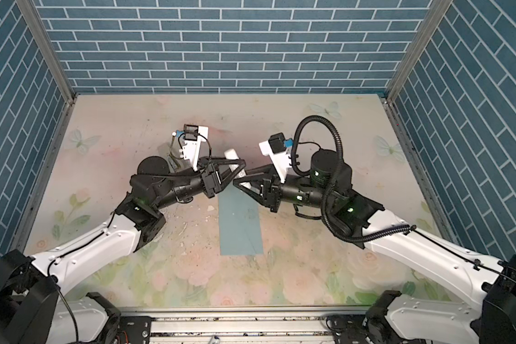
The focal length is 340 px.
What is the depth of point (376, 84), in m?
1.269
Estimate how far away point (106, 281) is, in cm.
83.0
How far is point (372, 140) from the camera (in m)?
1.115
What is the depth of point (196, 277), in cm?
83.4
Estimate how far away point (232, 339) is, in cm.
76.2
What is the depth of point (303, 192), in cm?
65.3
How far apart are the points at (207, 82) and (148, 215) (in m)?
0.698
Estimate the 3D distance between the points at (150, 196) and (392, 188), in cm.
75.8
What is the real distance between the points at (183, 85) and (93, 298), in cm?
77.5
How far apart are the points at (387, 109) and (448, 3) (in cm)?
39.8
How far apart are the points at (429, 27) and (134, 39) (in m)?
0.929
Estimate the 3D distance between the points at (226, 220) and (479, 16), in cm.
84.5
